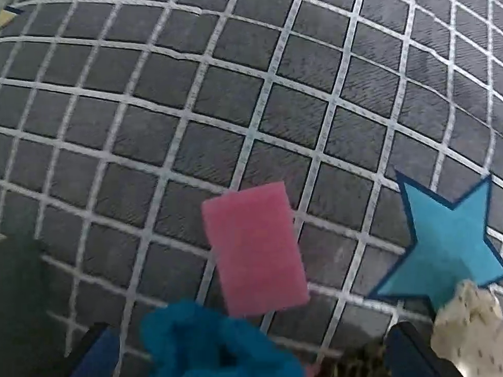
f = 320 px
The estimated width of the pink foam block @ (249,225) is 43 millimeters.
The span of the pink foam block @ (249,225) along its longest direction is 65 millimeters.
